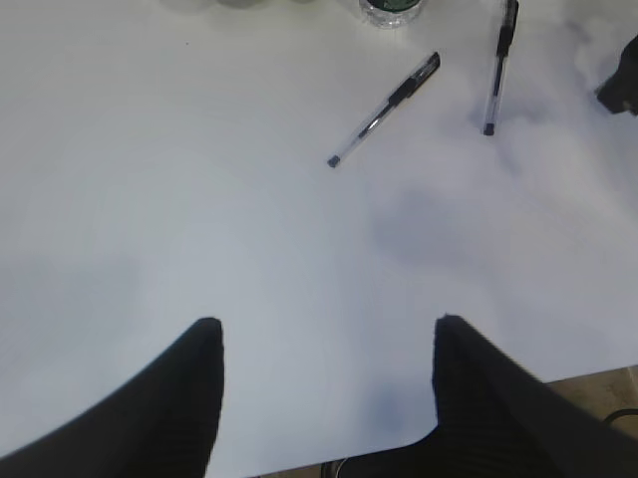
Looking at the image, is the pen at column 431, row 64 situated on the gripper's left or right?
Right
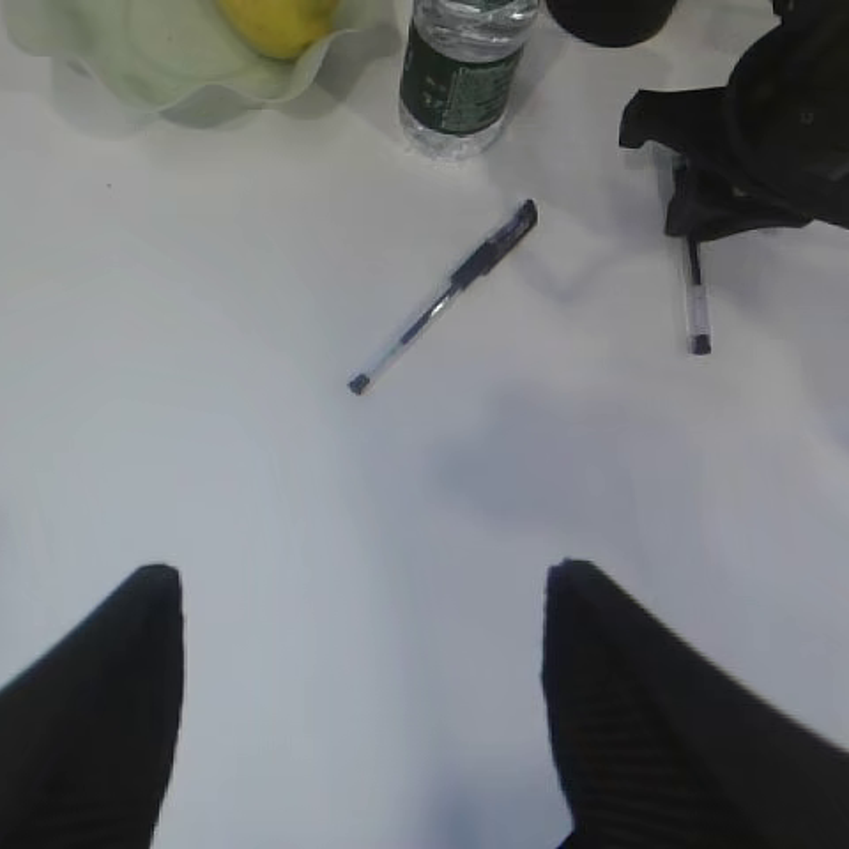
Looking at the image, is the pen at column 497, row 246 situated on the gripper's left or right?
Right
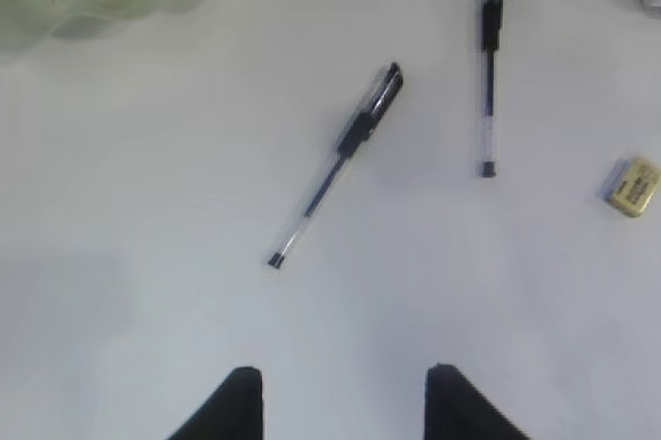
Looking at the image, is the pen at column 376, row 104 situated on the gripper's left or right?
Right
